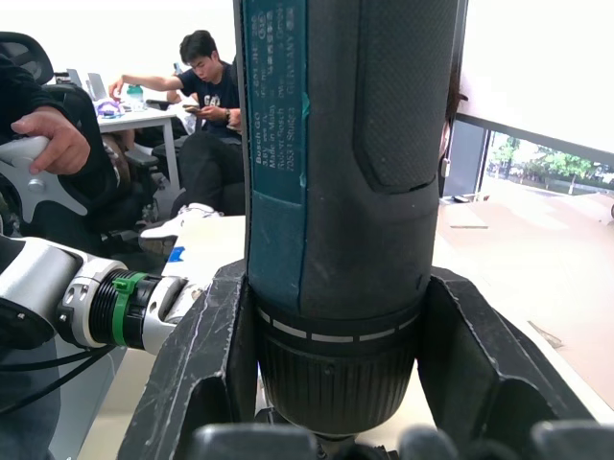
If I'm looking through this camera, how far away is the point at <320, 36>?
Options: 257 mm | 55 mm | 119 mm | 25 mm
55 mm
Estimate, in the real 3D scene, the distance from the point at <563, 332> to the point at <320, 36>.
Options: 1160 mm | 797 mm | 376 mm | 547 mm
376 mm
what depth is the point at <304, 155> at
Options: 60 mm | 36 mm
60 mm
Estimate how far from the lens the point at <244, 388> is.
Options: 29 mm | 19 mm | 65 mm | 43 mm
65 mm
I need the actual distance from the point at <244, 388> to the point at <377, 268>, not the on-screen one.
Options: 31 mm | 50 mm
31 mm
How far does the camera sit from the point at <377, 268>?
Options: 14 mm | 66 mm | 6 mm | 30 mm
66 mm
